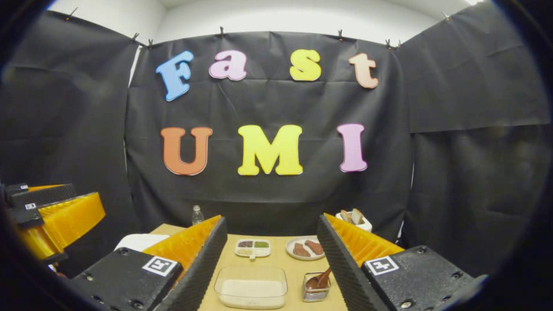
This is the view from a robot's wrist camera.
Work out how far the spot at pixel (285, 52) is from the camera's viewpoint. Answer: 104.8 cm
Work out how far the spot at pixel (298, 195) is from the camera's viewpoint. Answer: 103.3 cm
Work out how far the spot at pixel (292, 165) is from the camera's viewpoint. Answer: 105.1 cm
